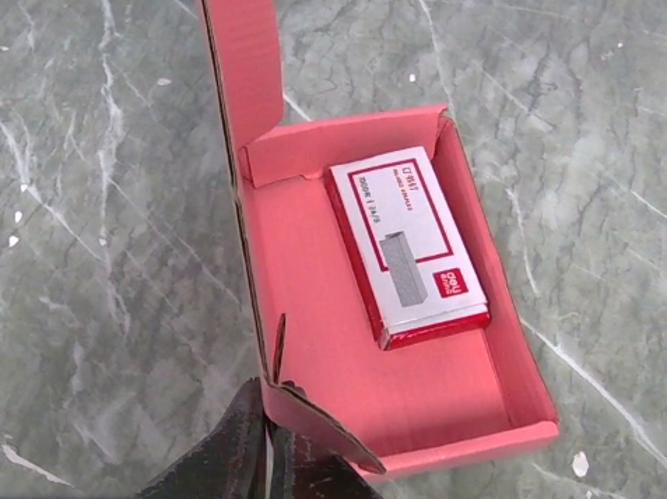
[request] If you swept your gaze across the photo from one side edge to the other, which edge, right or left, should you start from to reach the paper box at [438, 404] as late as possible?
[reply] Left
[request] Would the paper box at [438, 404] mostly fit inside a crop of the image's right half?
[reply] Yes
